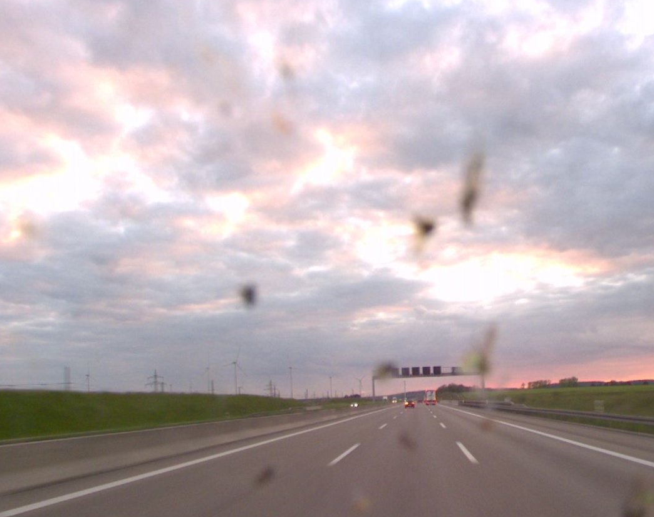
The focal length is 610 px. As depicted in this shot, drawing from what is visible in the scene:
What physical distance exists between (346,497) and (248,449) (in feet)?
33.0

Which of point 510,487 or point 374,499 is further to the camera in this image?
point 510,487

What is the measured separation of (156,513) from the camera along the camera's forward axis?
26.3ft

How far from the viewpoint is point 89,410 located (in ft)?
189

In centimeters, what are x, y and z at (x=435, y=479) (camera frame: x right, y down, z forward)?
(201, 398, 1057)

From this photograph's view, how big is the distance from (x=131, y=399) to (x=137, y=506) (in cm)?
6413

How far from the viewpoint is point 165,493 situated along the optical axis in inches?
396

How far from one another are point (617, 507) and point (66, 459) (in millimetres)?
10431

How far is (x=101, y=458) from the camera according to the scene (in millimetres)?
13609

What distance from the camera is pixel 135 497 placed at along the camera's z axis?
9594 millimetres

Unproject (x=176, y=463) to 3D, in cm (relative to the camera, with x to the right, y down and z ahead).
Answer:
(-367, 498, 1499)

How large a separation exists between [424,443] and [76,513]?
1325 cm

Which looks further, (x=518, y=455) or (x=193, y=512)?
(x=518, y=455)

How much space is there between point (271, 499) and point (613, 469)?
7.16 meters

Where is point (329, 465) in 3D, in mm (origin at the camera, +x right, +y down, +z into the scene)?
(47, 4689, 13625)

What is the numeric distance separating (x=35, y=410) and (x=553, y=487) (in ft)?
162

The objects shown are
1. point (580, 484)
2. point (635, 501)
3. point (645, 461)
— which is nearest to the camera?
point (635, 501)

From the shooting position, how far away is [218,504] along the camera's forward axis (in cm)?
861

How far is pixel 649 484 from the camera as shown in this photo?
908 cm

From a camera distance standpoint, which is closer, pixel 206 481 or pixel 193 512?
pixel 193 512

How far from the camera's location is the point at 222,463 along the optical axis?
14.8 m

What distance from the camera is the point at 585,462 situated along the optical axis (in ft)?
41.5

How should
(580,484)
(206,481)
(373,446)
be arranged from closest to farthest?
1. (580,484)
2. (206,481)
3. (373,446)
